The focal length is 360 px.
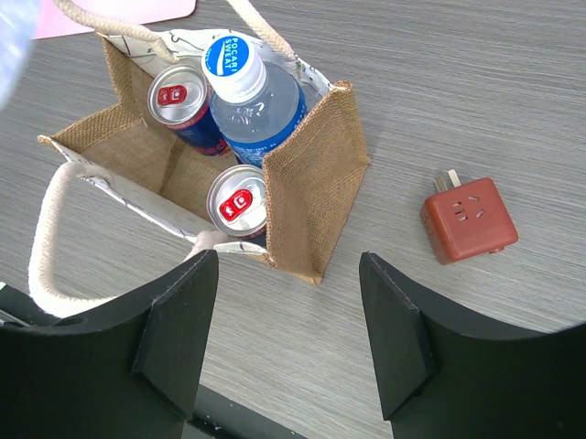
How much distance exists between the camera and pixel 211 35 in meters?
0.26

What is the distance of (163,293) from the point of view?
0.10 metres

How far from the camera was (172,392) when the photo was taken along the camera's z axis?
95mm

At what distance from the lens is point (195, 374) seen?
0.12 metres

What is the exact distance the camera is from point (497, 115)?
0.35 metres

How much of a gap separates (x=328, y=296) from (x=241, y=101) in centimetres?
21.7

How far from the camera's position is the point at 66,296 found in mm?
157

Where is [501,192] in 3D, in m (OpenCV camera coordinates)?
(0.195, -0.025, 0.335)

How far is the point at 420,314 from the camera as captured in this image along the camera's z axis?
0.270 ft

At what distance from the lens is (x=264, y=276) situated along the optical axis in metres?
0.37

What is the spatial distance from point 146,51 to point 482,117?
31.3cm

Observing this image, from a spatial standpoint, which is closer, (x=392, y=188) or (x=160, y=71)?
(x=160, y=71)

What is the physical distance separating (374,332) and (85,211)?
0.43 m

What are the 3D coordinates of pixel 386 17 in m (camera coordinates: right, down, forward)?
(0.103, -0.225, 0.396)

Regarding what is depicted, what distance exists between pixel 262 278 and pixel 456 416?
1.023 feet

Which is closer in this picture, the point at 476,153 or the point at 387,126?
the point at 476,153

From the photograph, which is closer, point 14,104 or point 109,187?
point 109,187

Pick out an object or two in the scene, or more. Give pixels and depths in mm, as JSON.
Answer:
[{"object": "red-brown plug adapter", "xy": [467, 219], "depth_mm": 283}, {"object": "upright bottle", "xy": [247, 91], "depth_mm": 194}, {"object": "canvas bag", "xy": [311, 174], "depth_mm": 286}]
